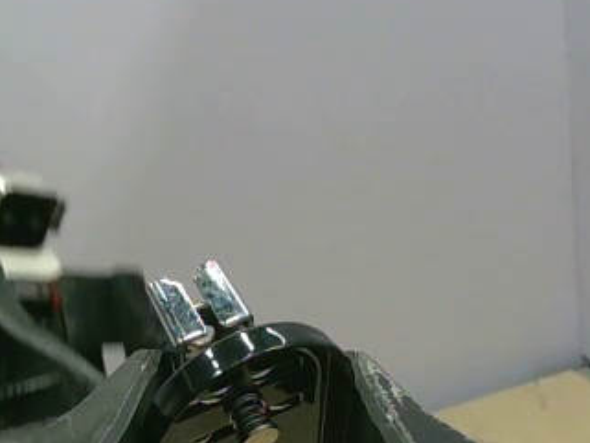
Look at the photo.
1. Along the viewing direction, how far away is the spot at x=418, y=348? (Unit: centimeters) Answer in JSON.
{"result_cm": 92}
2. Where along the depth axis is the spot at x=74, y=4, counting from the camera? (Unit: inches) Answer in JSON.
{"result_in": 29}
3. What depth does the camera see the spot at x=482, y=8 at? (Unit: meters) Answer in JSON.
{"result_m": 0.85}
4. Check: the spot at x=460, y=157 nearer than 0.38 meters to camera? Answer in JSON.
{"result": false}
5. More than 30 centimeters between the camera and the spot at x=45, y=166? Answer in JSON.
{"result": true}
